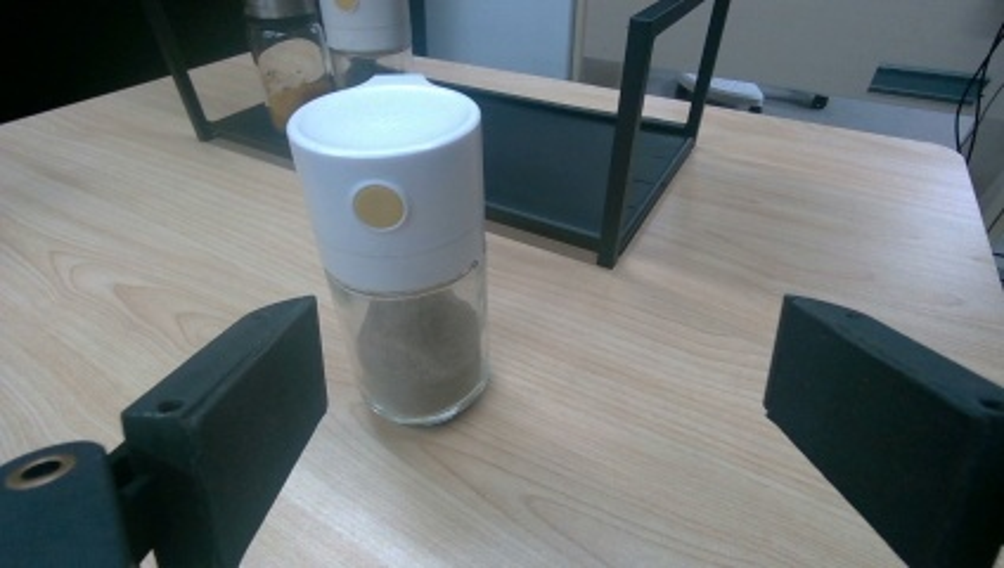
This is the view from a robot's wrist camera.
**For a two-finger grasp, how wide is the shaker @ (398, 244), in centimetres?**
5.7 centimetres

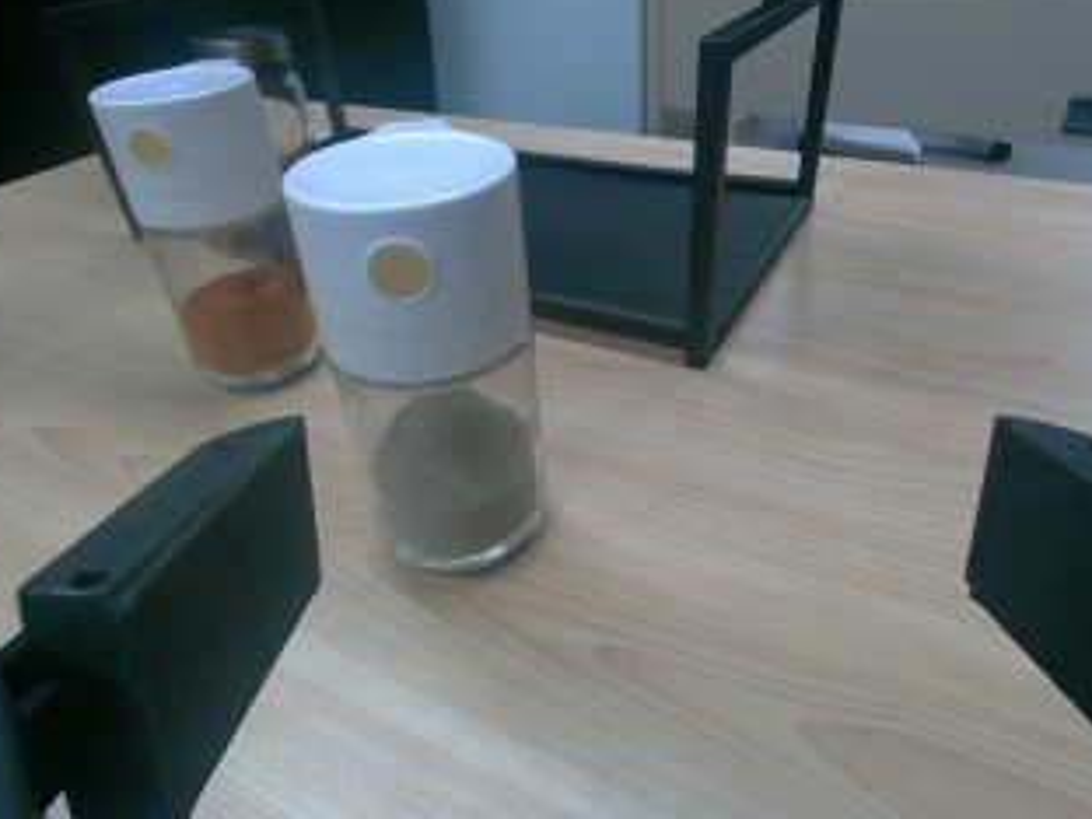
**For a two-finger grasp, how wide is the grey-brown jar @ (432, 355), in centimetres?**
5.8 centimetres

